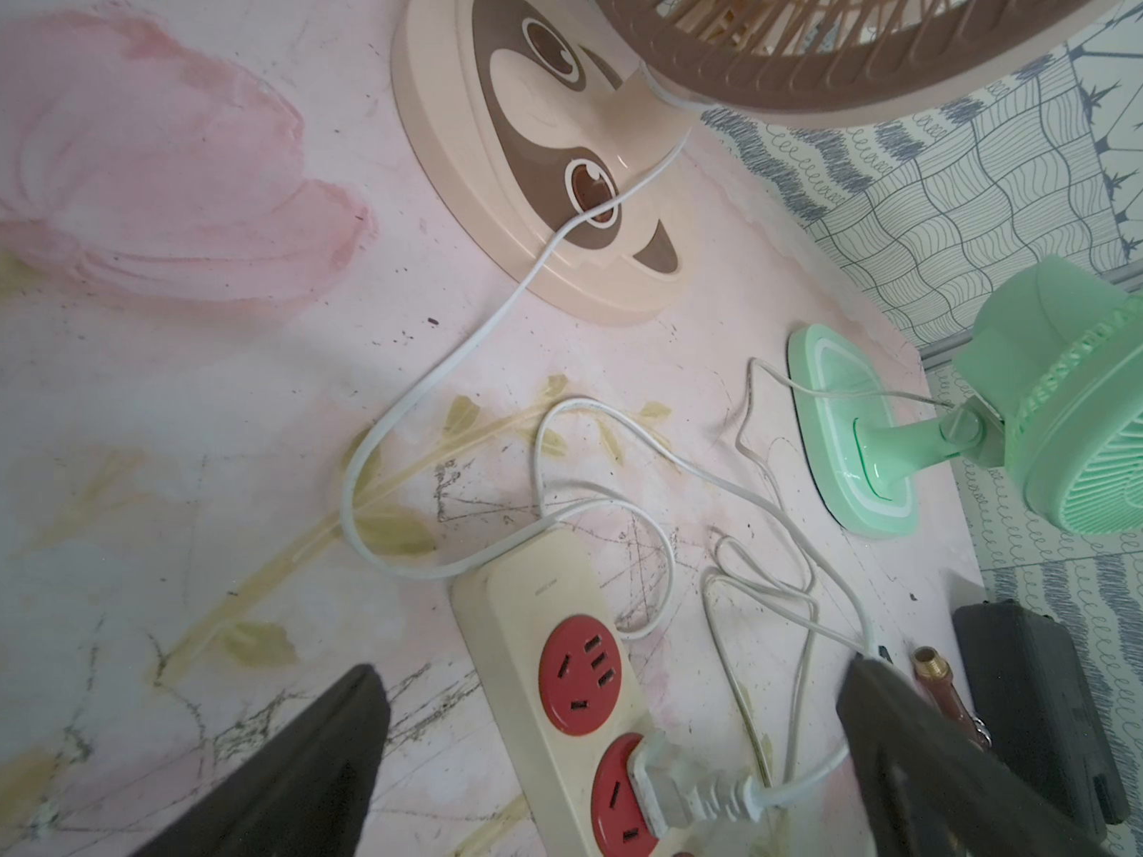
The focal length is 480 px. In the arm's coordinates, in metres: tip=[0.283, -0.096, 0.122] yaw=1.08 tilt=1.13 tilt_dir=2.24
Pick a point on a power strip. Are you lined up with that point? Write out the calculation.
Power strip: at (556, 691)
Where the gripper would land if lowered vertically: (419, 698)
Error right in the image ≈ 0.037 m
Error up in the image ≈ 0.001 m
Image right, in the arm's axes = (cos(yaw), sin(yaw)) = (cos(1.08), sin(1.08)) = (0.471, 0.882)
Image up, in the arm's axes = (-sin(yaw), cos(yaw)) = (-0.882, 0.471)
Move = error right × image right + error up × image up = 0.037 × (0.471, 0.882) + 0.001 × (-0.882, 0.471) = (0.017, 0.033) m
Goal = tip + move = (0.283, -0.096) + (0.017, 0.033) = (0.300, -0.063) m
Length of the move = √(0.017² + 0.033²) = 0.037 m
Lined up (within 0.02 m)? 0.037 ≥ 0.02, so no
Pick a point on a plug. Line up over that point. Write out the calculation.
Plug: at (684, 793)
Where the gripper would land if lowered vertically: (419, 698)
Error right in the image ≈ 0.076 m
Error up in the image ≈ -0.026 m
Image right, in the arm's axes = (cos(yaw), sin(yaw)) = (cos(1.08), sin(1.08)) = (0.471, 0.882)
Image up, in the arm's axes = (-sin(yaw), cos(yaw)) = (-0.882, 0.471)
Move = error right × image right + error up × image up = 0.076 × (0.471, 0.882) + (-0.026) × (-0.882, 0.471) = (0.059, 0.055) m
Goal = tip + move = (0.283, -0.096) + (0.059, 0.055) = (0.342, -0.041) m
Length of the move = √(0.059² + 0.055²) = 0.081 m
Already lined up (within 0.02 m)? 0.081 ≥ 0.02, so no
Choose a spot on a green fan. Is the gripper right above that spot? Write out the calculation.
Green fan: at (1141, 397)
Where the gripper would land if lowered vertically: (419, 698)
Error right in the image ≈ 0.295 m
Error up in the image ≈ 0.133 m
Image right, in the arm's axes = (cos(yaw), sin(yaw)) = (cos(1.08), sin(1.08)) = (0.471, 0.882)
Image up, in the arm's axes = (-sin(yaw), cos(yaw)) = (-0.882, 0.471)
Move = error right × image right + error up × image up = 0.295 × (0.471, 0.882) + 0.133 × (-0.882, 0.471) = (0.022, 0.323) m
Goal = tip + move = (0.283, -0.096) + (0.022, 0.323) = (0.305, 0.227) m
Length of the move = √(0.022² + 0.323²) = 0.324 m
Lined up (within 0.02 m)? 0.324 ≥ 0.02, so no
